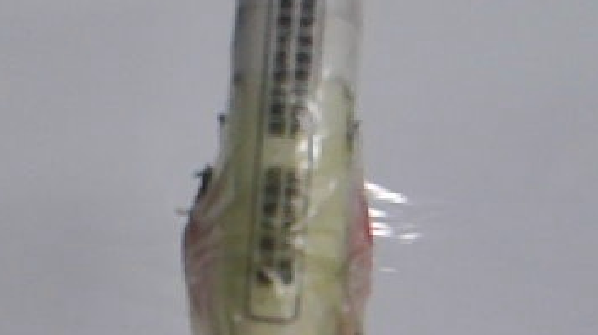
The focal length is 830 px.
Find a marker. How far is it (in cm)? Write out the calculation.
Location: (278, 232)
Endpoints: (193, 324), (359, 324)
Span in pixels = 359 - 193 = 166 px
True span ≈ 1.8 cm
Depth = focal length × true span / span in pixels = 830 × 1.8 / 166 = 9.0 cm
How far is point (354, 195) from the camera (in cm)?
8.9
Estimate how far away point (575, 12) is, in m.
0.251
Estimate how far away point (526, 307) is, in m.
0.256
